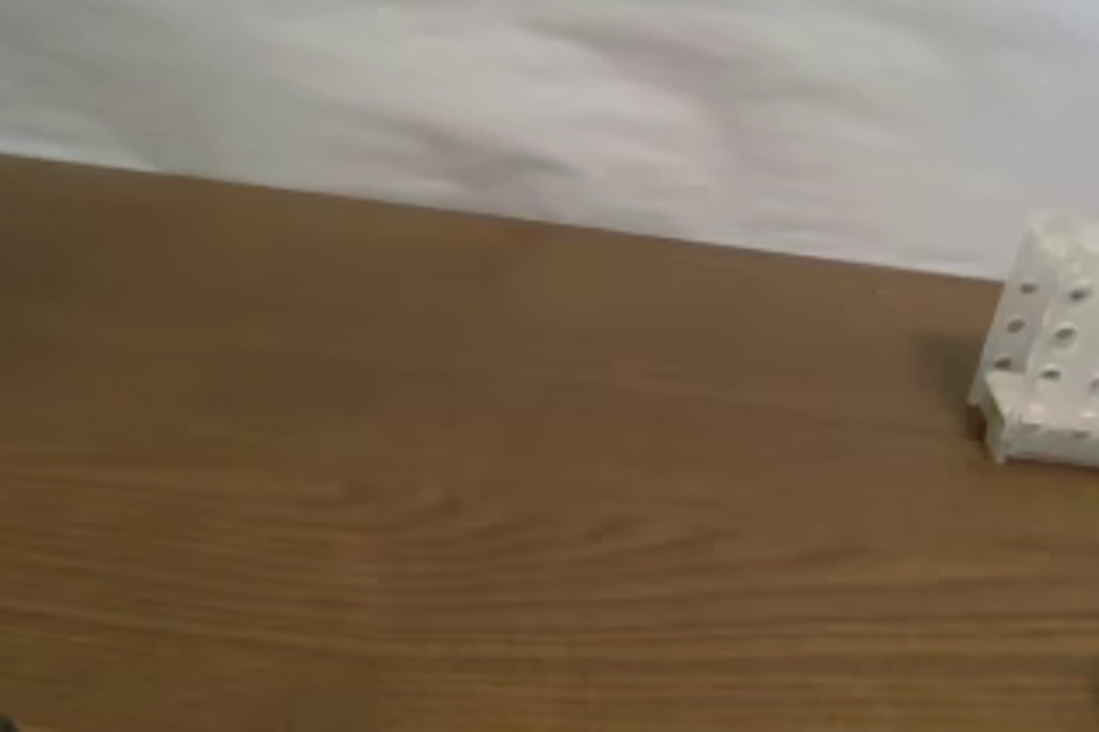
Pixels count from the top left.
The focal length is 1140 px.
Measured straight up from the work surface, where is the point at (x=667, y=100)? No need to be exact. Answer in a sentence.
Its height is 8 centimetres.
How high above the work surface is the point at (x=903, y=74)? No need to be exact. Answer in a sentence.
Its height is 11 centimetres.
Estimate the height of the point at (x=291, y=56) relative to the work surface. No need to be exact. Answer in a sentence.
Its height is 7 centimetres.
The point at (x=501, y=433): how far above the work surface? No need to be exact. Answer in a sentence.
Its height is 0 centimetres.
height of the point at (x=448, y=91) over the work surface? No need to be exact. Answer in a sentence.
Its height is 7 centimetres.
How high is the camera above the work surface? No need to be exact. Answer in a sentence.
The camera is at 25 centimetres.
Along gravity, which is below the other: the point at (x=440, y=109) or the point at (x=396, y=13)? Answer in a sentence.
It's the point at (x=440, y=109).
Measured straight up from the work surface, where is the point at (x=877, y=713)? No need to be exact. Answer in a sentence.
Its height is 0 centimetres.
